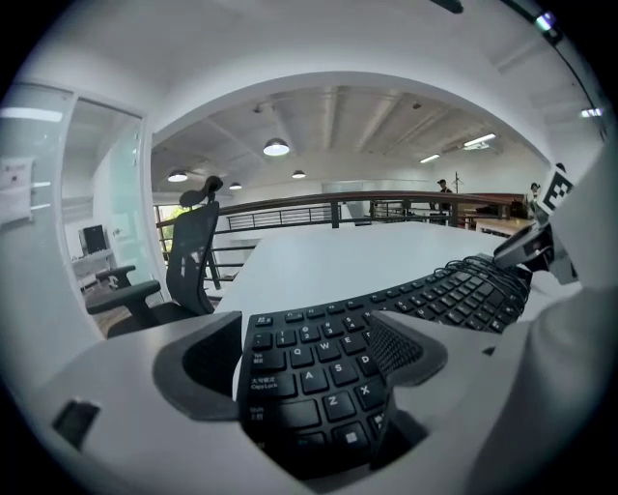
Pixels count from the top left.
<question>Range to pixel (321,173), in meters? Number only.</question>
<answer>5.486</answer>
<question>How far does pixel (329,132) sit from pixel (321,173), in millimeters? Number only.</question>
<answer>1678</answer>
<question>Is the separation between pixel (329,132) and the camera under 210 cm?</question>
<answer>No</answer>
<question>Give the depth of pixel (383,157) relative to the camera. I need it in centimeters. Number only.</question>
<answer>506.0</answer>
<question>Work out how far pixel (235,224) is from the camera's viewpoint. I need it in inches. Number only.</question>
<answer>238.5</answer>
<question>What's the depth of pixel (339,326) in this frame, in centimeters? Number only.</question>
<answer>11.6</answer>
